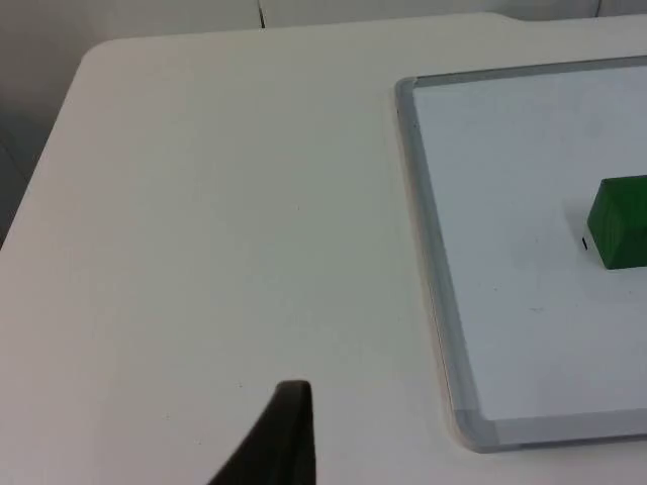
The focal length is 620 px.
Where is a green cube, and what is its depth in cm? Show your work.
Position in the image: (619, 212)
Endpoints: (617, 178), (617, 268)
Apparent size = 268 - 178 = 90 px
True size ~ 6.5 cm
Depth = focal length * true size / apparent size = 620 * 6.5 / 90 = 44.8 cm
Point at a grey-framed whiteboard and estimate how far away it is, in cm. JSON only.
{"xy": [513, 147], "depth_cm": 55.8}
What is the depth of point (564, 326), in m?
0.44
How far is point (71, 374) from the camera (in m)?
0.44
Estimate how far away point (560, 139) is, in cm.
55.9
